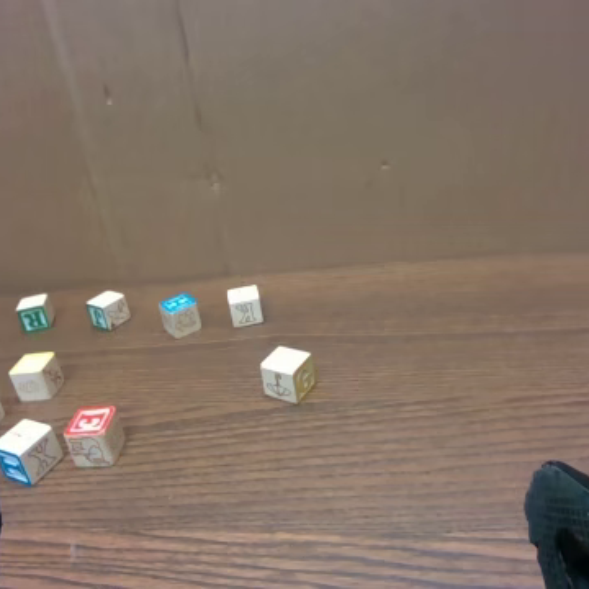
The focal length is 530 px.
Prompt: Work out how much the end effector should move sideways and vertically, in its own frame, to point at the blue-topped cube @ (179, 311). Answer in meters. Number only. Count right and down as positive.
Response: -0.096, 0.161

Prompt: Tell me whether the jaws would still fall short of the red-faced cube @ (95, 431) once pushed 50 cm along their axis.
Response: nope

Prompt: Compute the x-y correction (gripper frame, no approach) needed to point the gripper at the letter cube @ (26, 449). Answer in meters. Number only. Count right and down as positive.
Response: -0.171, 0.176

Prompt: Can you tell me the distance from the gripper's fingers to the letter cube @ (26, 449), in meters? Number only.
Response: 0.323

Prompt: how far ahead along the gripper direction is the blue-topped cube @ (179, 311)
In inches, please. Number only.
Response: 15.4

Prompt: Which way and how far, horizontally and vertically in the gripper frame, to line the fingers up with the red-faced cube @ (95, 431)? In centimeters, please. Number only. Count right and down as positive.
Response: -12.6, 16.8

